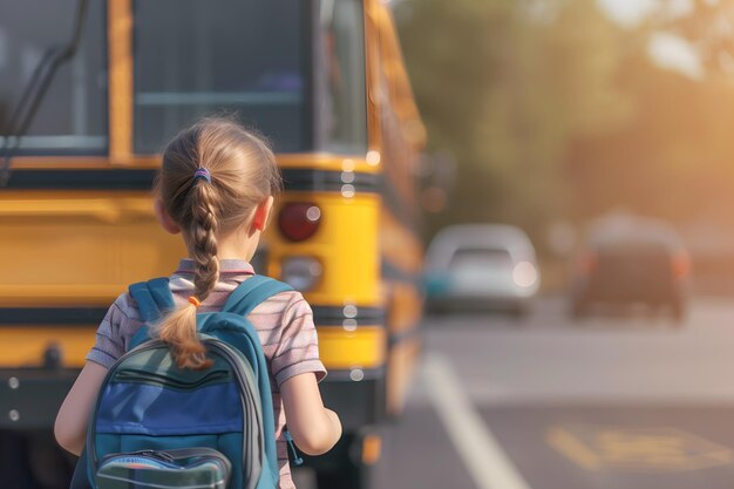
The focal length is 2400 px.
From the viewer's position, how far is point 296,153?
8843 mm

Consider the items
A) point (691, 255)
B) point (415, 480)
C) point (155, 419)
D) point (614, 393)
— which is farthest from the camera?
point (691, 255)

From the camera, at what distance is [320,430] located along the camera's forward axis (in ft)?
14.3

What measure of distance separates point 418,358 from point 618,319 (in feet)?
60.0

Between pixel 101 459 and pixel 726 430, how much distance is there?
11.8 m

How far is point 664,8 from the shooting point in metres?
32.1

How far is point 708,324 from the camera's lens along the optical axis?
3800cm

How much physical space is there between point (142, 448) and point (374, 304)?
478 cm

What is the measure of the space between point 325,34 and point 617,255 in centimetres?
2950

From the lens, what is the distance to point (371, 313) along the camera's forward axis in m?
8.82

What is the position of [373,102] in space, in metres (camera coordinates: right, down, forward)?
(0.03, -0.56, 9.41)

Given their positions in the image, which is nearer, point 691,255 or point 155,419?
point 155,419

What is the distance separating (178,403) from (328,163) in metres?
4.56

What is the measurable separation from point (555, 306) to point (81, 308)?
4255cm

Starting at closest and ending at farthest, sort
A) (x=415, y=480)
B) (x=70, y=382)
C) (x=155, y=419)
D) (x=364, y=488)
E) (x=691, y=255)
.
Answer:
(x=155, y=419)
(x=70, y=382)
(x=364, y=488)
(x=415, y=480)
(x=691, y=255)

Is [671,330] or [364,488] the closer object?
[364,488]

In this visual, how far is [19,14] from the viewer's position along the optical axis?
9019 millimetres

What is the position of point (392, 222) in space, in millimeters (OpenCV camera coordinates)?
(129, -114, 12232)

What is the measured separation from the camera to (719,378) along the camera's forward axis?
2228 cm

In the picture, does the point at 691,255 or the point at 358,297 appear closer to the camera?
the point at 358,297

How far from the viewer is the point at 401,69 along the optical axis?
16580 mm

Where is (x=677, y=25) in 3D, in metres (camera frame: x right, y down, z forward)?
(3.98, -2.81, 30.73)

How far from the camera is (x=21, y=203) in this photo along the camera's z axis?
27.9ft
